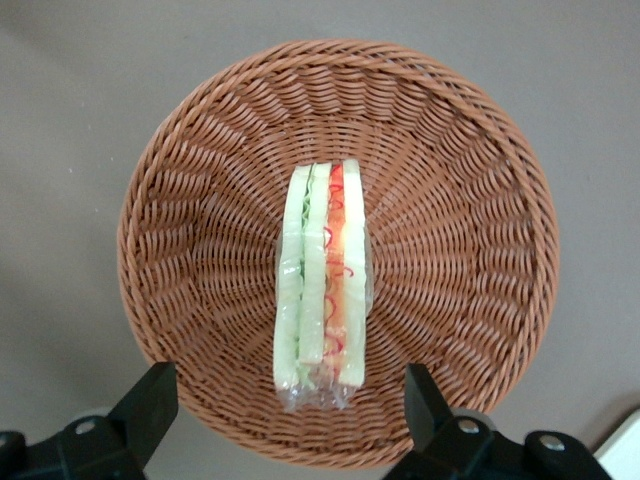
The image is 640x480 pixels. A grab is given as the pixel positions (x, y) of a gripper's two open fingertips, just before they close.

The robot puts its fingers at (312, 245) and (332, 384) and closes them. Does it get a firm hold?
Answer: No

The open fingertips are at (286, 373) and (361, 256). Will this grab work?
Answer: No

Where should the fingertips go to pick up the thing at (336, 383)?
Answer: [[262, 275], [386, 268]]

